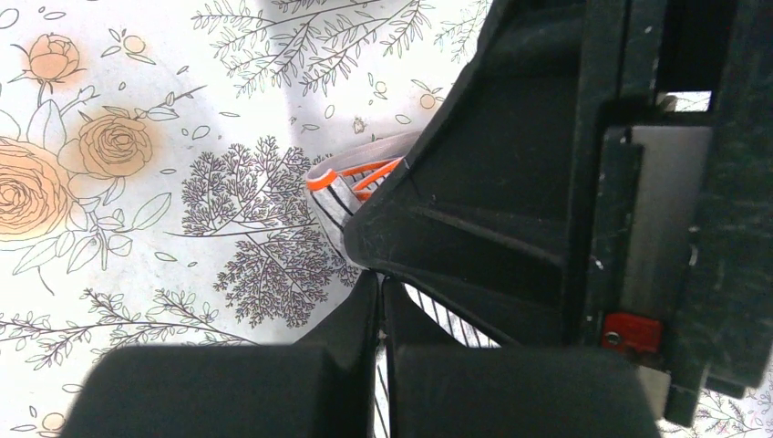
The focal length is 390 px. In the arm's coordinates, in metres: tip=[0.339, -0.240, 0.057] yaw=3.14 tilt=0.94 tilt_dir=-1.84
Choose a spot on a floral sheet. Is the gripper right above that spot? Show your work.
Floral sheet: at (178, 100)
Going straight down, the gripper lands at: (382, 272)
Error right in the image ≈ -0.078 m
Error up in the image ≈ 0.073 m
Image right, in the arm's axes = (cos(yaw), sin(yaw)) = (cos(3.14), sin(3.14)) = (-1.000, 0.002)
Image up, in the arm's axes = (-sin(yaw), cos(yaw)) = (-0.002, -1.000)
Move = error right * image right + error up * image up = -0.078 * (-1.000, 0.002) + 0.073 * (-0.002, -1.000) = (0.078, -0.073) m
Target = tip + move = (0.339, -0.240) + (0.078, -0.073) = (0.417, -0.313) m
Distance to move = sqrt(0.078^2 + (-0.073)^2) = 0.107 m
Lined up (within 0.02 m)? 0.107 >= 0.02, so no
